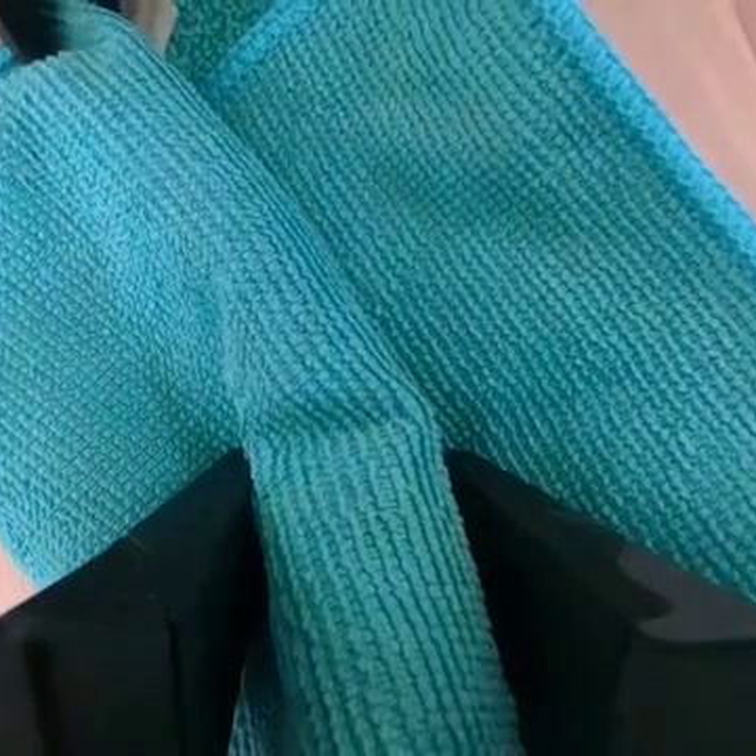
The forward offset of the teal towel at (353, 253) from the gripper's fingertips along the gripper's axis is 1.5 cm.
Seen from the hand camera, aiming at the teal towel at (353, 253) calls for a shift up.
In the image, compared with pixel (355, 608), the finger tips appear higher.
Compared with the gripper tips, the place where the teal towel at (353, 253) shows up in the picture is higher.
